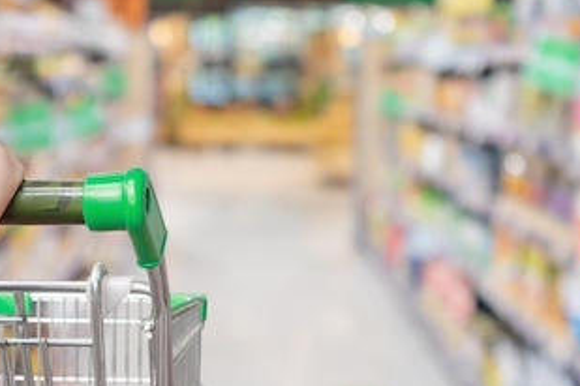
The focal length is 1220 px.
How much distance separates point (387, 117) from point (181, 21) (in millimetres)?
14487

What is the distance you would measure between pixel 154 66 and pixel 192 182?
6854mm

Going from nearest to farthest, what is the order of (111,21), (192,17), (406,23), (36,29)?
(36,29) < (406,23) < (111,21) < (192,17)

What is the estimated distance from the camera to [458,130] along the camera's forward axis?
681cm

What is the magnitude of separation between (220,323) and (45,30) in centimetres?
204

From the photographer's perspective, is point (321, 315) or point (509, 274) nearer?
point (509, 274)

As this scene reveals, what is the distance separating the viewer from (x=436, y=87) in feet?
25.5

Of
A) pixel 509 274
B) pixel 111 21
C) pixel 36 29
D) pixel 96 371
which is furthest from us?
pixel 111 21

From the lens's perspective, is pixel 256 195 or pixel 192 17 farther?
pixel 192 17

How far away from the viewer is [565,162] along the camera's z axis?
4.46 meters

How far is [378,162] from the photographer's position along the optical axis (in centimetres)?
1085

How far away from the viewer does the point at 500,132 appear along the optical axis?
221 inches

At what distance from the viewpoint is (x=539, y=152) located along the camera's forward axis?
4918mm

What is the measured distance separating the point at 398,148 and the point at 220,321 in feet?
9.26

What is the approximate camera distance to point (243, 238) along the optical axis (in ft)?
36.8

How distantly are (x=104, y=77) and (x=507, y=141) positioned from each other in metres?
5.80

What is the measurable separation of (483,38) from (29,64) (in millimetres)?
2836

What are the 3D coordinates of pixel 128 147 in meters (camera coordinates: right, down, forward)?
(-1.55, -0.44, 11.84)

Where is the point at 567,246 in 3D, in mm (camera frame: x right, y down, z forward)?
(1011, 195, 4416)

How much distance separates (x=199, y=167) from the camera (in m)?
19.3

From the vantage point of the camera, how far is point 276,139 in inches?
923

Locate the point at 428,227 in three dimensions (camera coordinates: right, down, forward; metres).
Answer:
(0.88, 0.22, 7.73)

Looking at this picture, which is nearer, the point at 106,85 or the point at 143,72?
the point at 106,85
